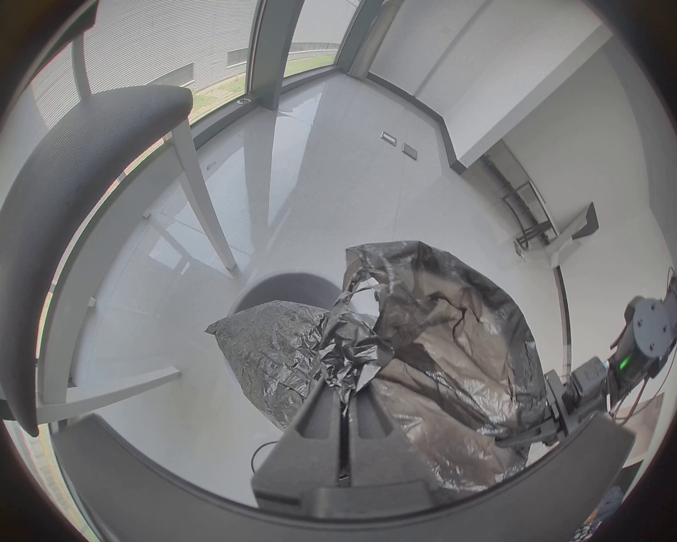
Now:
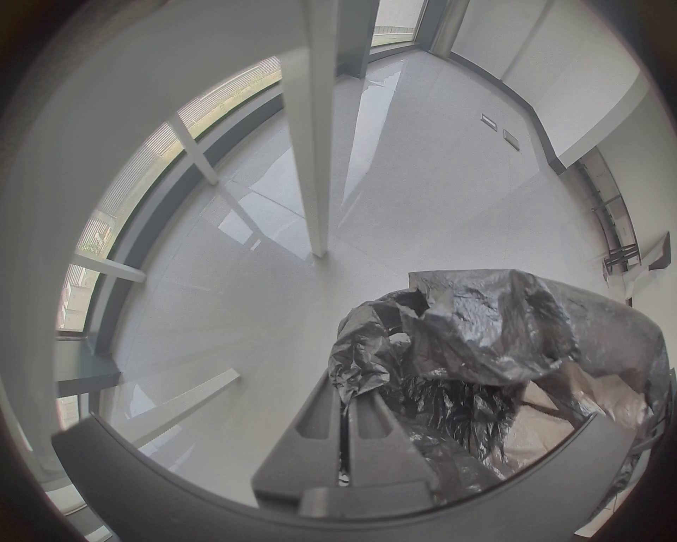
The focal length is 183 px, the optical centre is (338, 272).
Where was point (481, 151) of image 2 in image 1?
[374, 166]
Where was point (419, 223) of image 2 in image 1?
[309, 234]
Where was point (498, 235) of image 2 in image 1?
[384, 234]
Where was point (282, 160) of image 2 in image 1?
hidden
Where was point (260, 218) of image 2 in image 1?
[184, 244]
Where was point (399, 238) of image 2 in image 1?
[293, 248]
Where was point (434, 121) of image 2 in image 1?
[333, 146]
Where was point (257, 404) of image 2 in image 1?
[198, 395]
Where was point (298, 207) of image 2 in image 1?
hidden
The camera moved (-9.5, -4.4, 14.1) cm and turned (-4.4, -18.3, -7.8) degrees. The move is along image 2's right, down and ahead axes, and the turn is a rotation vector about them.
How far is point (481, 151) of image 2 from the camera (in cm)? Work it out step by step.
Same point in image 1: (374, 166)
Lens distortion: too large to triangulate
Depth ≈ 55.9 cm
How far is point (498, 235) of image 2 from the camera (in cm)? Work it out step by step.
Same point in image 1: (384, 234)
Lens distortion: too large to triangulate
Depth ≈ 46.5 cm
